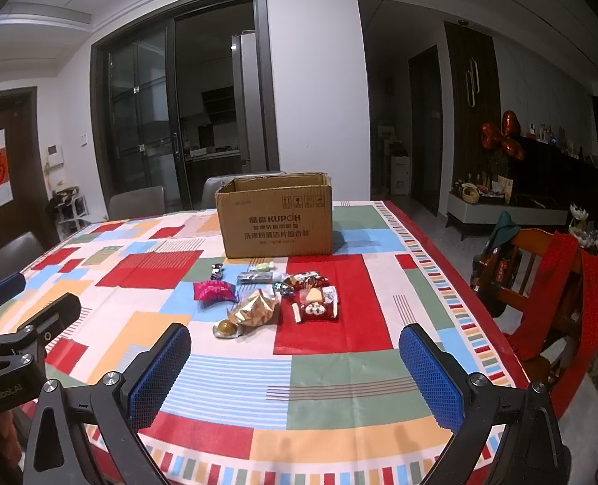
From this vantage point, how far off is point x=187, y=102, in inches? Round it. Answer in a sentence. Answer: From the viewpoint of this photo, point x=187, y=102 is 126 in away.
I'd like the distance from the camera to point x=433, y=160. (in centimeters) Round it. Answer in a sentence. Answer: Seen from the camera, point x=433, y=160 lies at a depth of 272 cm.
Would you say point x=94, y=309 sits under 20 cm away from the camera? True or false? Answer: false
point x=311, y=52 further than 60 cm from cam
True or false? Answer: true
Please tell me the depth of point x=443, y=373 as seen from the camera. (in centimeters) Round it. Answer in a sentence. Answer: The camera sees point x=443, y=373 at a depth of 7 cm.
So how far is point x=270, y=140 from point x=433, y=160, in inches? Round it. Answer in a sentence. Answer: The distance separating point x=270, y=140 and point x=433, y=160 is roughly 88 in.
